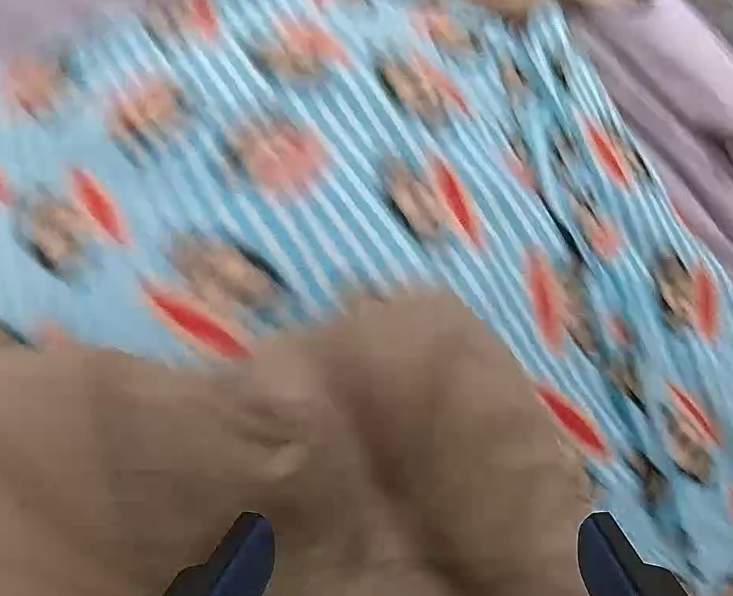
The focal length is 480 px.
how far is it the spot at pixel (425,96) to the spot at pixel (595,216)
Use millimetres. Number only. 177
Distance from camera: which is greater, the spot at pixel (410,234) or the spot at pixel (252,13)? spot at pixel (252,13)
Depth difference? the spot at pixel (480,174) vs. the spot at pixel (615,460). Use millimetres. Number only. 69
